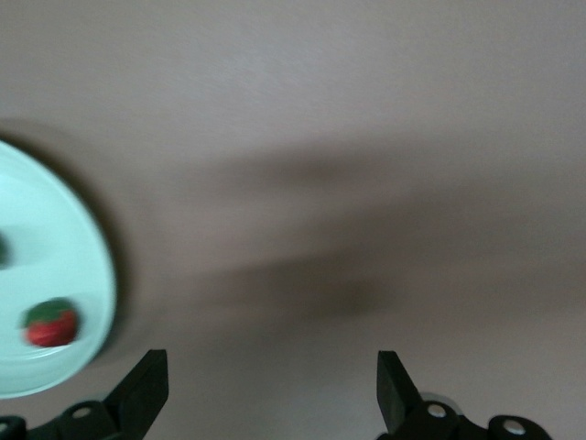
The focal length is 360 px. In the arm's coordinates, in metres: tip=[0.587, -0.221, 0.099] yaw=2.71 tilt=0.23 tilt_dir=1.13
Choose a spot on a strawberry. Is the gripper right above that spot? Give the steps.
Strawberry: pixel (51, 321)
Going straight down, the gripper lands at: (281, 264)
Error right in the image ≈ -0.161 m
Error up in the image ≈ -0.028 m
Image right, in the arm's axes = (cos(yaw), sin(yaw)) = (cos(2.71), sin(2.71)) = (-0.908, 0.418)
Image up, in the arm's axes = (-sin(yaw), cos(yaw)) = (-0.418, -0.908)
Move = error right × image right + error up × image up = -0.161 × (-0.908, 0.418) + (-0.028) × (-0.418, -0.908) = (0.158, -0.042) m
Target = tip + move = (0.587, -0.221) + (0.158, -0.042) = (0.745, -0.263) m
Length of the move = √(0.158² + (-0.042)²) = 0.163 m
Lined up (within 0.02 m)? 0.163 ≥ 0.02, so no
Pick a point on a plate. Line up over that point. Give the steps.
Plate: pixel (58, 254)
Going straight down, the gripper lands at: (281, 264)
Error right in the image ≈ -0.160 m
Error up in the image ≈ 0.015 m
Image right, in the arm's axes = (cos(yaw), sin(yaw)) = (cos(2.71), sin(2.71)) = (-0.908, 0.418)
Image up, in the arm's axes = (-sin(yaw), cos(yaw)) = (-0.418, -0.908)
Move = error right × image right + error up × image up = -0.160 × (-0.908, 0.418) + 0.015 × (-0.418, -0.908) = (0.139, -0.080) m
Target = tip + move = (0.587, -0.221) + (0.139, -0.080) = (0.726, -0.301) m
Length of the move = √(0.139² + (-0.080)²) = 0.160 m
Lined up before moving (within 0.02 m)? 0.160 ≥ 0.02, so no
